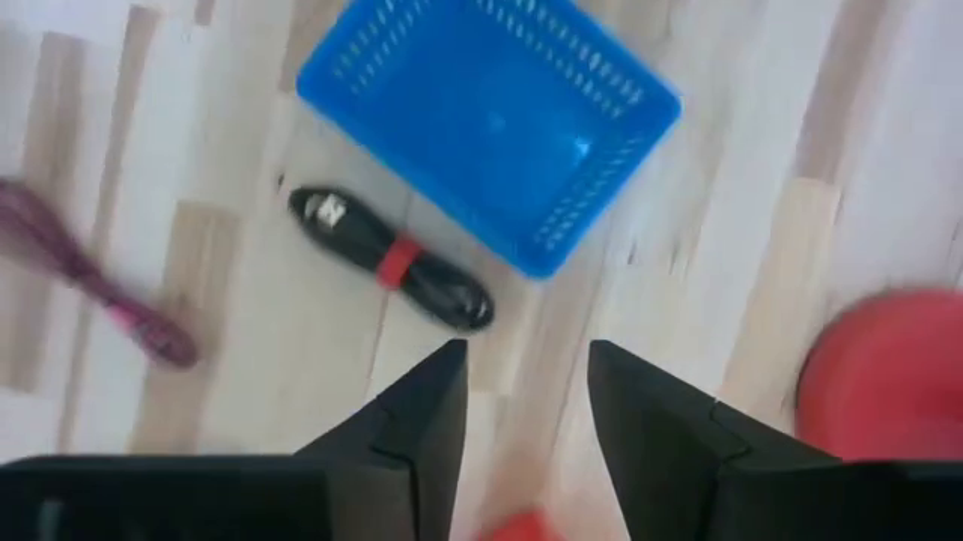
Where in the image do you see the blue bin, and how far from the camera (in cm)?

(489, 111), 28.7 cm

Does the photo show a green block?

no

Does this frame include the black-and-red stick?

yes

